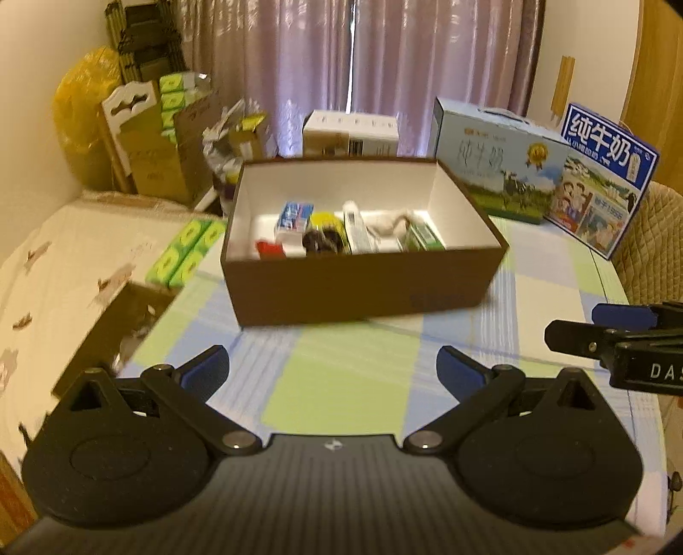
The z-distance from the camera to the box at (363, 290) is 37.0 cm.
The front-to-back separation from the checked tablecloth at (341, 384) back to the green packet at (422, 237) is 10.5 cm.
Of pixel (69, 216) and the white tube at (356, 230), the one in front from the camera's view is the white tube at (356, 230).
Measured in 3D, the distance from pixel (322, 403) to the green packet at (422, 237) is 27.2 cm.
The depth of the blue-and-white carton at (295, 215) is 51.6 cm.
